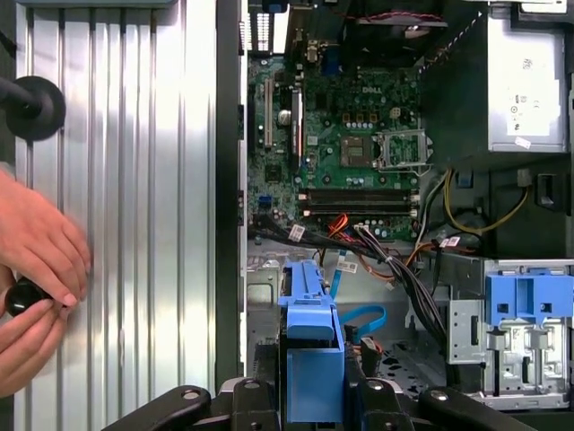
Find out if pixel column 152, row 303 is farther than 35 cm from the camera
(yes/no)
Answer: Yes.
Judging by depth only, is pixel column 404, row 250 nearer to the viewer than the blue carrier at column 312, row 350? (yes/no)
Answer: No.
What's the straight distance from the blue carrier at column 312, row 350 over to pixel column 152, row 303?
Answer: 40.1 cm.
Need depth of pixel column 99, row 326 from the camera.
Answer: 47.0 cm.
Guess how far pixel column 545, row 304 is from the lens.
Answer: 33.1 cm.
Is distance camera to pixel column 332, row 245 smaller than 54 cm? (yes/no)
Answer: Yes.
